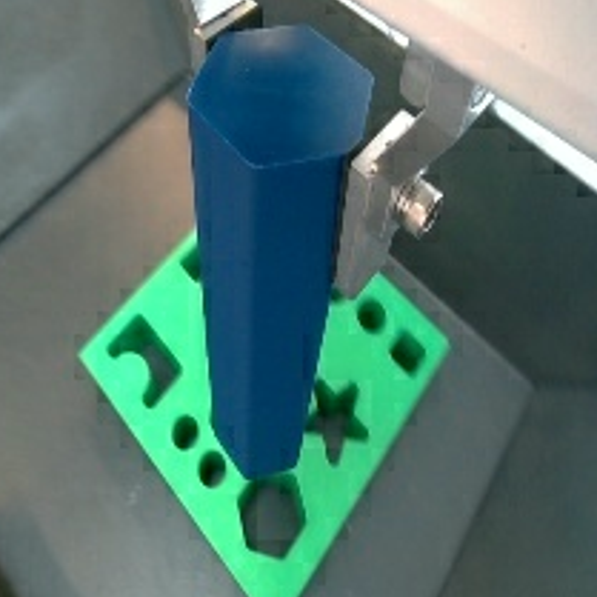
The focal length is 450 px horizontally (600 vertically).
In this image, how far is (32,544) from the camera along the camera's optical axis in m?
0.36

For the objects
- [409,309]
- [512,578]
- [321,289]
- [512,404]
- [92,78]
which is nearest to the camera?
[321,289]

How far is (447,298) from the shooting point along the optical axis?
472 mm

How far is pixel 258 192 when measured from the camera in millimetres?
110

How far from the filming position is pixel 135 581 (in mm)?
357

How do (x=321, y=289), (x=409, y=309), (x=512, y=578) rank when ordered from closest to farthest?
(x=321, y=289) → (x=512, y=578) → (x=409, y=309)

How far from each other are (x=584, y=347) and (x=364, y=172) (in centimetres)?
38.0

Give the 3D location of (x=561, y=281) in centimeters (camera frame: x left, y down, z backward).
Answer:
(-22.4, -1.1, -39.2)

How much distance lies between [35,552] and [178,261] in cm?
22.0

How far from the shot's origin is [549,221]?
1.246 ft

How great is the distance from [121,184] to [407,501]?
39.3 cm

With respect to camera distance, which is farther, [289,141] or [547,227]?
[547,227]

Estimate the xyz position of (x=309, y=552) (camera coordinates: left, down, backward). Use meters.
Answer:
(-0.008, 0.140, -0.331)

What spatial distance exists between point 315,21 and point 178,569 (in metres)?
0.40

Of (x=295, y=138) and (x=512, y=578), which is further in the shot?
(x=512, y=578)

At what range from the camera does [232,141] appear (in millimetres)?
107

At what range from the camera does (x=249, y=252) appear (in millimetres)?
126

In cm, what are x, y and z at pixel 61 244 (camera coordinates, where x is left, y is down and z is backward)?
(25.7, -4.4, -46.6)

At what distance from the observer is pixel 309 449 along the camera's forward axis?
0.36 m

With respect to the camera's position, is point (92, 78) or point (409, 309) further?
point (92, 78)

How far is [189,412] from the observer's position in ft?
1.18

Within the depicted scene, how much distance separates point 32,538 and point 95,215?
25.2 centimetres

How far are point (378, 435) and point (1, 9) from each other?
1.639ft
